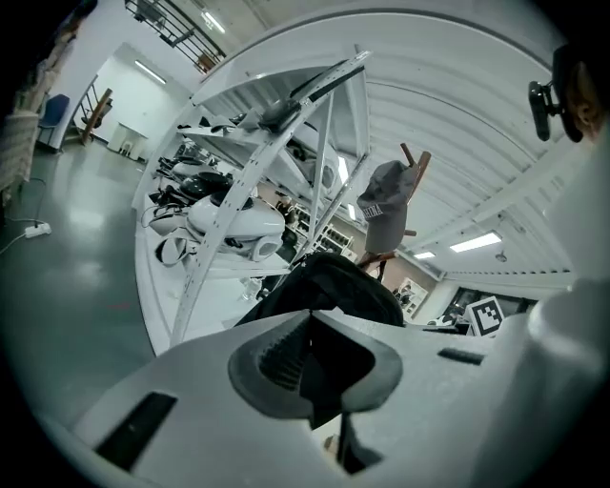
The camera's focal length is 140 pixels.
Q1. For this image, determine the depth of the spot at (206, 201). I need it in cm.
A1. 48.6 cm

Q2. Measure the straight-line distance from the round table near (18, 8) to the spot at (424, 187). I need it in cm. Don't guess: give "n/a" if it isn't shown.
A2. n/a

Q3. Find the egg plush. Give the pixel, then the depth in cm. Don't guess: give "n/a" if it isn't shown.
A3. n/a

